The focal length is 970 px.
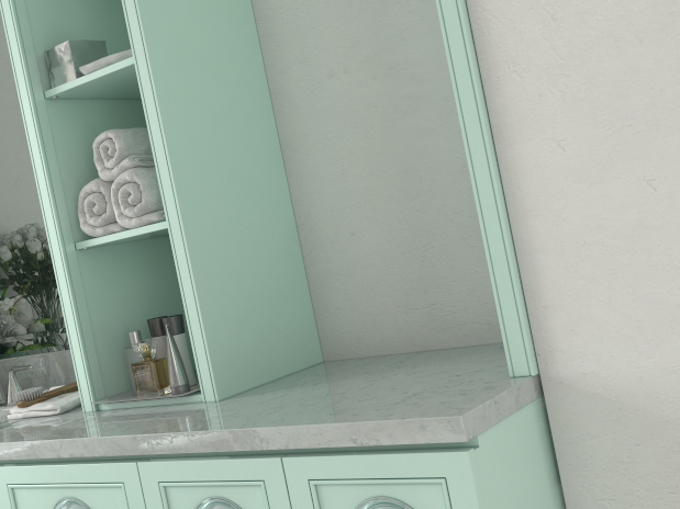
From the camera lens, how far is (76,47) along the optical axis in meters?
2.54

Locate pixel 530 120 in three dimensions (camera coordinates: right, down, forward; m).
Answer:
(0.35, -0.25, 1.81)

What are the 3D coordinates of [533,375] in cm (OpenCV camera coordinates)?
(37, 23, 186)

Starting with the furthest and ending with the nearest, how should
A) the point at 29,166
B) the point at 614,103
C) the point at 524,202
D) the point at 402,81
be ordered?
the point at 29,166 → the point at 402,81 → the point at 524,202 → the point at 614,103

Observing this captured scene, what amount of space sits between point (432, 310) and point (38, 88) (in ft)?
3.93

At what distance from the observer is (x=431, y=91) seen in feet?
7.83

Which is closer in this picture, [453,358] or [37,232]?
[453,358]

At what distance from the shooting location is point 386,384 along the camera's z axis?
2.09 m

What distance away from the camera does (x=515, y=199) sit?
1845 mm

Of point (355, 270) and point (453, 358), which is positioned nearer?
point (453, 358)

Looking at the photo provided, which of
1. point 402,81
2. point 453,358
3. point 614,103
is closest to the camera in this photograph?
point 614,103

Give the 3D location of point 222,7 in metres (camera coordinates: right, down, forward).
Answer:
(-0.31, -0.65, 2.55)

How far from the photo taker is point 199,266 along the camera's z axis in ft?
7.66

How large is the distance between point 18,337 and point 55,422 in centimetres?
99

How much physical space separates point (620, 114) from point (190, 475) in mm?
1099

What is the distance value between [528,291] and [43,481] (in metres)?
1.23

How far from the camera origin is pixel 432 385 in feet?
6.43

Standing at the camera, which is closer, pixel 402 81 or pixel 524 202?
pixel 524 202

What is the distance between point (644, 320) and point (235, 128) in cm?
121

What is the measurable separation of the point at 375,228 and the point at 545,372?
0.79 meters

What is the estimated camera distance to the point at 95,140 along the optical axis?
2.53 m

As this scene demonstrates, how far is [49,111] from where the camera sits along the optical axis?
260cm

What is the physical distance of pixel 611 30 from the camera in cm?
170
